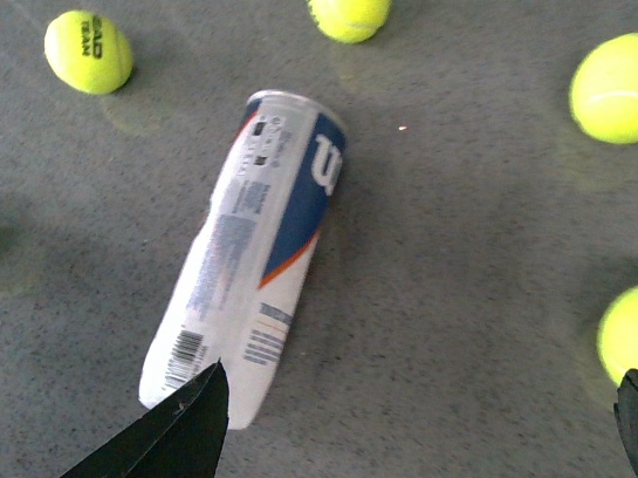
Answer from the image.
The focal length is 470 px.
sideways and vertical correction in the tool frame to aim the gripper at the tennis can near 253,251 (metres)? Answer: left: 0.081 m / down: 0.057 m
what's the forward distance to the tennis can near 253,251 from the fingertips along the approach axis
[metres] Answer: 0.172 m
